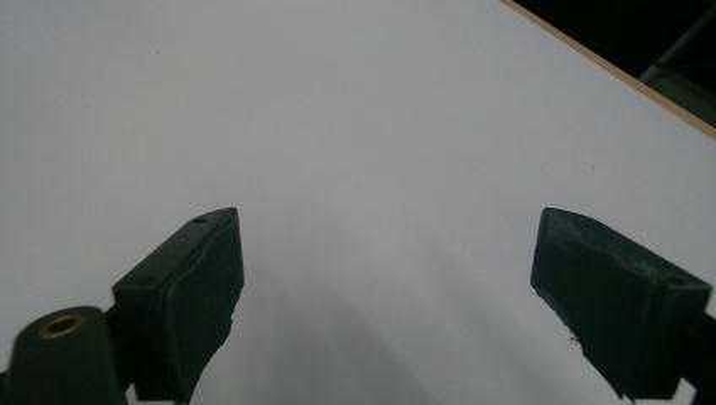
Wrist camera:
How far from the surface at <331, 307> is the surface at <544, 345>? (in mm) About 86 mm.
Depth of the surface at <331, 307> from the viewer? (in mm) 131 mm or so.
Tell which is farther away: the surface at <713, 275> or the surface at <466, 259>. The surface at <713, 275>, by depth.
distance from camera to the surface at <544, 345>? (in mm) Around 144 mm.
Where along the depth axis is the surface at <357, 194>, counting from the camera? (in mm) I'd say 168 mm.
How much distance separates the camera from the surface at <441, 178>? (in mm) It's 190 mm away.
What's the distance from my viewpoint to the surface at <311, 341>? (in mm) Roughly 122 mm.
